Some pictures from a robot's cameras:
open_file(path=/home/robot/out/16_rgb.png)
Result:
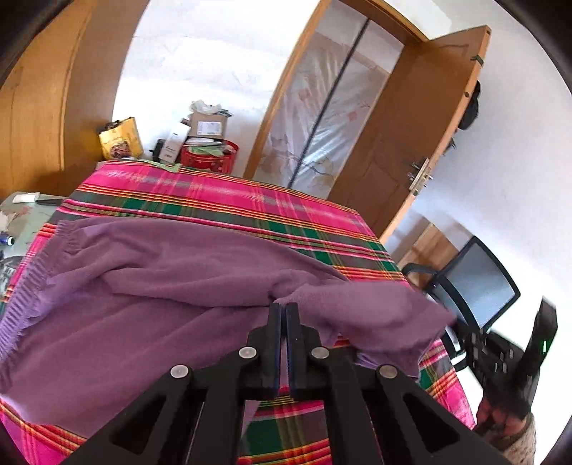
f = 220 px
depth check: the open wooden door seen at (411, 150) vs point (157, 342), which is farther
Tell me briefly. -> Farther: the open wooden door seen at (411, 150)
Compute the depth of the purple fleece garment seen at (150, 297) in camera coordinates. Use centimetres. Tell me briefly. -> Depth: 21.0 cm.
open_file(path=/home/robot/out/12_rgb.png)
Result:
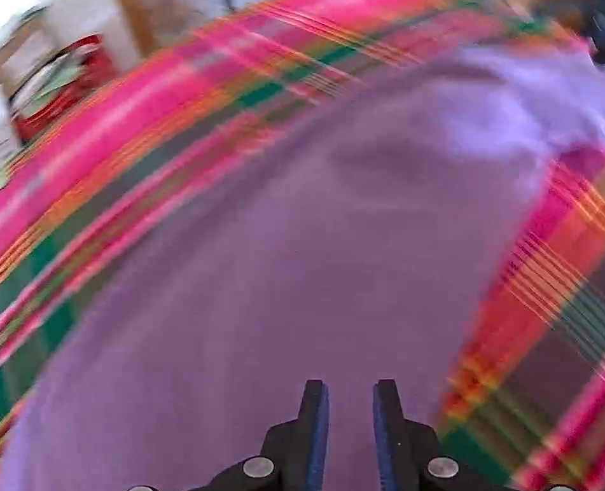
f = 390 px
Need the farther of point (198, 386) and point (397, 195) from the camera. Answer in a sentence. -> The more distant is point (397, 195).
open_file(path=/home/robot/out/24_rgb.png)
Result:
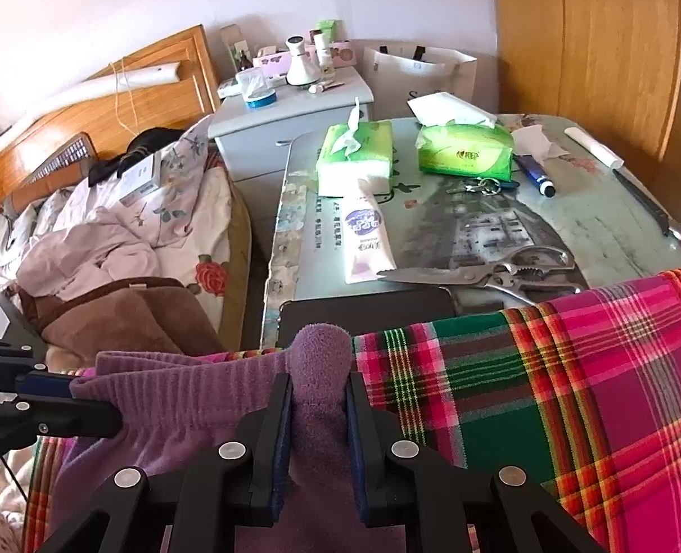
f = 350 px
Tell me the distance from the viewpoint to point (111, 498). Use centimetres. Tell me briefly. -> Depth: 5.1 cm.
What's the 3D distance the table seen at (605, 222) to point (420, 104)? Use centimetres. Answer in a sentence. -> My estimate is 29.7 cm.
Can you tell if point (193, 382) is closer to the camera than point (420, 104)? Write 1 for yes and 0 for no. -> 1
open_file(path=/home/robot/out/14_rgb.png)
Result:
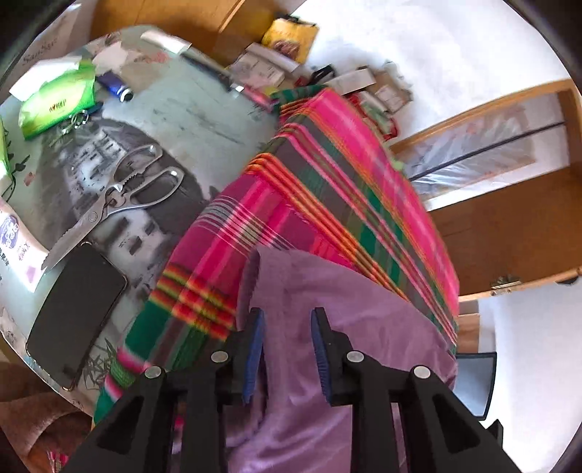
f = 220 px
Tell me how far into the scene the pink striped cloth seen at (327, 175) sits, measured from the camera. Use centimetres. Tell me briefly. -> 24.9 cm, roughly.
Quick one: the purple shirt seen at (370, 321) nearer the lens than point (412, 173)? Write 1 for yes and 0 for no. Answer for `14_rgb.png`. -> 1
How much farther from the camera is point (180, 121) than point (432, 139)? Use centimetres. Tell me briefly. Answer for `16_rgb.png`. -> Estimated 28.0 cm.
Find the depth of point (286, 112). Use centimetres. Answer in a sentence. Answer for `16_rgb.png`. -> Point (286, 112) sits about 138.0 cm away.
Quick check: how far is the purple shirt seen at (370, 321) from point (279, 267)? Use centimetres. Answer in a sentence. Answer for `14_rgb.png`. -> I'd say 12.1 cm.
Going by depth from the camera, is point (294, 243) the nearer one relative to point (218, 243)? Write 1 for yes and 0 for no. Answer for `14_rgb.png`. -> 0
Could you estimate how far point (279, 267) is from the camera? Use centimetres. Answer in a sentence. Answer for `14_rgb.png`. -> It's about 16.1 cm away.
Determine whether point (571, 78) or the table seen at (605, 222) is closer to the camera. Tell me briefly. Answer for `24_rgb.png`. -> The table seen at (605, 222).
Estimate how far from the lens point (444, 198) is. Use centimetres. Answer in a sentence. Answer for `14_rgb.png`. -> Point (444, 198) sits about 152.8 cm away.
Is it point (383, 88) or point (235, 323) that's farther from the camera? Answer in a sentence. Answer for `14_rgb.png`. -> I think point (383, 88).
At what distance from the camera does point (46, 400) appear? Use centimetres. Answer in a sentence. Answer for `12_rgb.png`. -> That's 17.0 cm.
